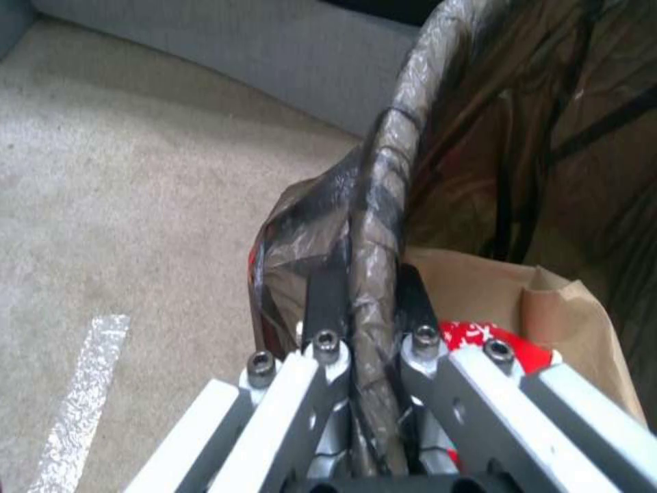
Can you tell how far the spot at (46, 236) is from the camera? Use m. 0.48 meters
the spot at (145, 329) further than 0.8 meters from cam no
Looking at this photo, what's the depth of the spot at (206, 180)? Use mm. 559 millimeters
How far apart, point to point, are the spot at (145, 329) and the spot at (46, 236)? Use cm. 19 centimeters
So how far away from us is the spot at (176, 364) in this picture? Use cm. 44 centimeters
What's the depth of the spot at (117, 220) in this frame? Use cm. 51 centimeters
